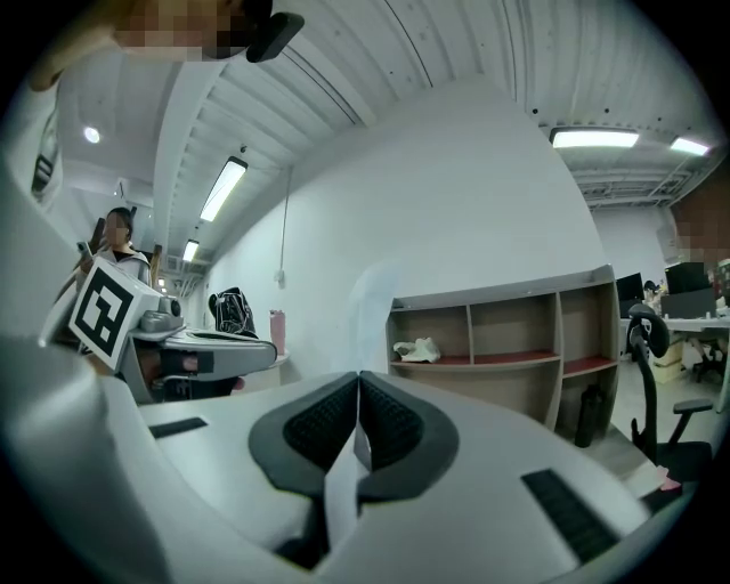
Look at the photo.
How far is the open shelves @ (503, 342) located from the spot at (324, 423)? A rough figure will do. Say it as you would aloud.
Answer: Thirty inches
How far is the spot at (256, 151) located from the spot at (291, 257)? A rough figure will do. Say it as you would aloud.
Answer: Fifty-one inches
How far is the spot at (291, 311) located from the spot at (514, 333)? A rough figure will do. Say it as you would aloud.
Answer: Fifty-five inches
How far is the spot at (403, 370) located from the spot at (388, 176)? A rough figure will do. Say it as you would aloud.
Answer: Forty-three inches
